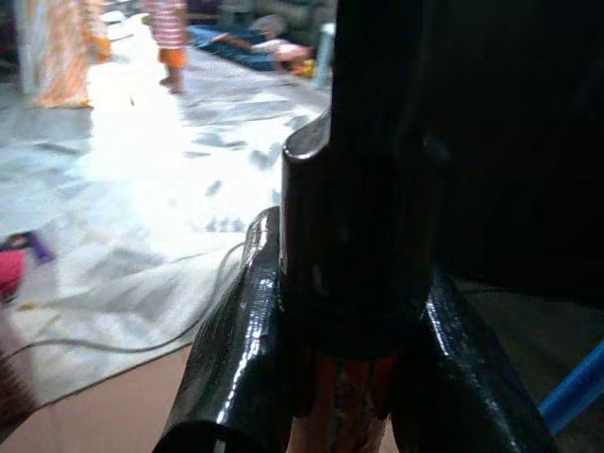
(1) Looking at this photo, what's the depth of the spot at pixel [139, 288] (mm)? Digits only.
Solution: 1135
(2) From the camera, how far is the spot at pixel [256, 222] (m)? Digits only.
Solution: 0.088
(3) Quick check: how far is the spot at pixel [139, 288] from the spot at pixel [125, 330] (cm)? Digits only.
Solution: 15.2
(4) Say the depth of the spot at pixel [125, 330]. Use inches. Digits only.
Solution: 40.0
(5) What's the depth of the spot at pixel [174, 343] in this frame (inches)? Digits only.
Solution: 39.5
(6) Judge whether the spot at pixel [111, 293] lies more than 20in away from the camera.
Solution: Yes
